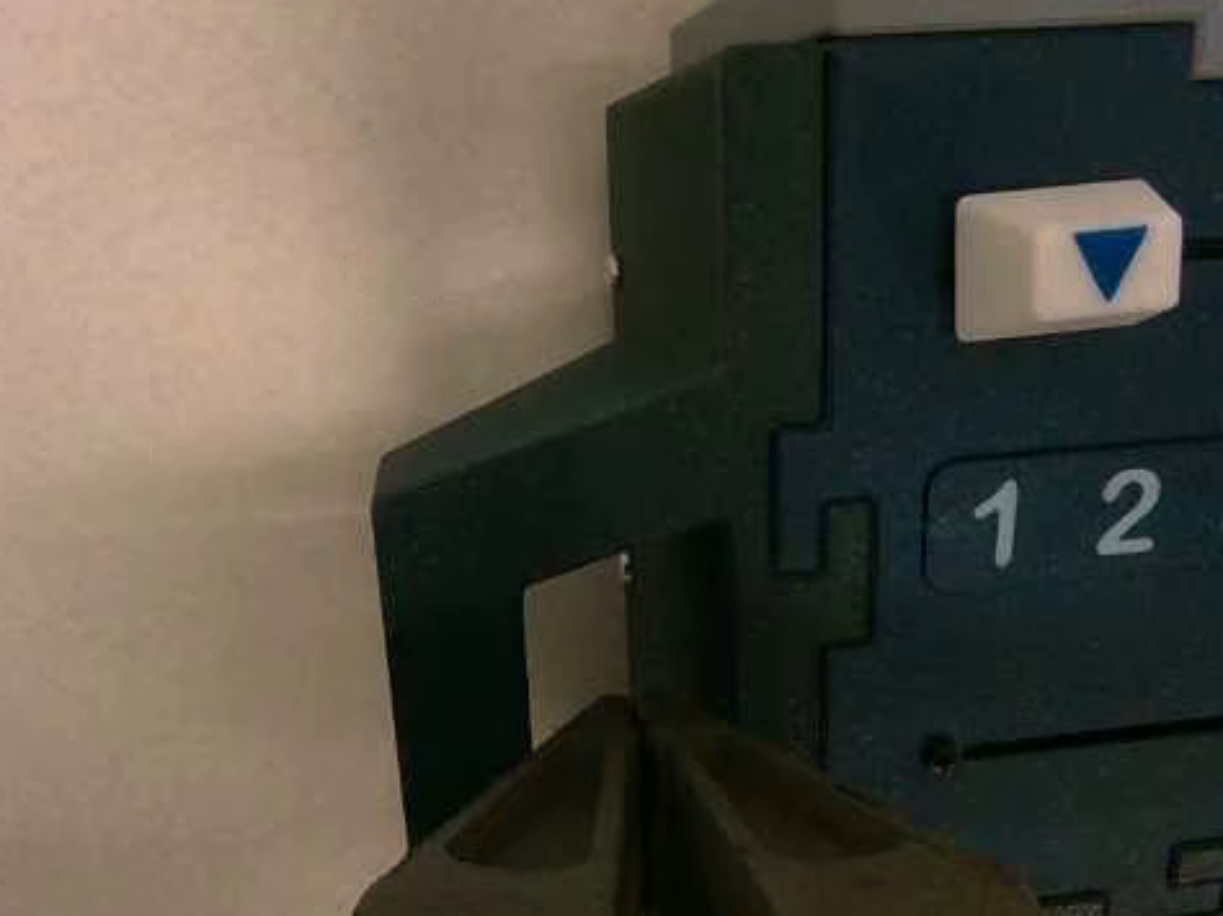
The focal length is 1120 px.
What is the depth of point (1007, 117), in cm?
10.7
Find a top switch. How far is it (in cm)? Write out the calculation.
Position in the image: (1066, 248)
Endpoints: (1060, 186), (1074, 332)
Span in the image = sqrt((1074 - 1060)^2 + (332 - 186)^2) = 147 px
Physical span ≈ 1.4 cm
Depth = focal length * physical span / span in the image = 1120 * 1.4 / 147 = 10.7 cm
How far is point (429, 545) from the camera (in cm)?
11.9
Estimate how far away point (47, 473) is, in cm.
16.9
